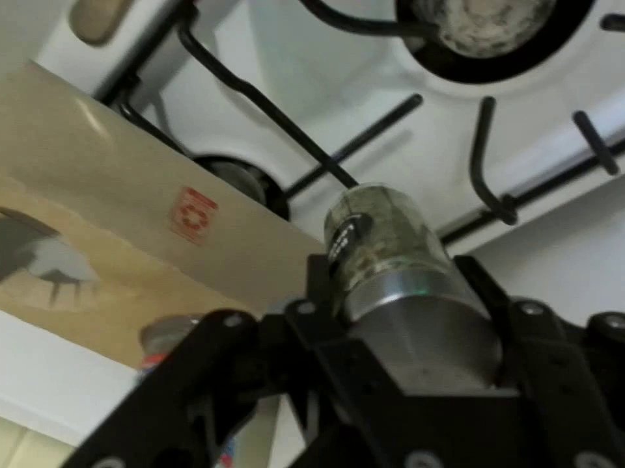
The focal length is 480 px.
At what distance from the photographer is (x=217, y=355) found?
0.10 meters

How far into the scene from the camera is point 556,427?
0.08 meters

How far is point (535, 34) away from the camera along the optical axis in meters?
0.26

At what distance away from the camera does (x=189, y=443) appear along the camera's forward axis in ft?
0.27

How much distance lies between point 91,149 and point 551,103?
0.844 ft

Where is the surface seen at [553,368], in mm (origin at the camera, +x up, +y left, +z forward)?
(-26, -47, 95)

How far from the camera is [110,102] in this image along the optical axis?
283mm

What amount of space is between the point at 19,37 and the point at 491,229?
0.31 metres

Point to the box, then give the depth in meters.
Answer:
[122, 207], 0.225 meters

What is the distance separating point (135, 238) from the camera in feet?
0.72

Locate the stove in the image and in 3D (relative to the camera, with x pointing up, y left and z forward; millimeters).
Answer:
(441, 143), at (58, -83, 311)

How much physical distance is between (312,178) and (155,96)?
11.9 cm

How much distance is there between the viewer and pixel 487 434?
0.282ft

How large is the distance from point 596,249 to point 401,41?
204 mm

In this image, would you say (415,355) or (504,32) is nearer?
(415,355)

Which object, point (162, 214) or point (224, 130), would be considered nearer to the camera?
point (162, 214)

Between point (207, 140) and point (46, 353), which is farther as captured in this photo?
point (46, 353)

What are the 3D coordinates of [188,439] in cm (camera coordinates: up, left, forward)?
(-3.6, 2.2, 8.3)

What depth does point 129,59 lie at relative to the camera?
0.26 metres
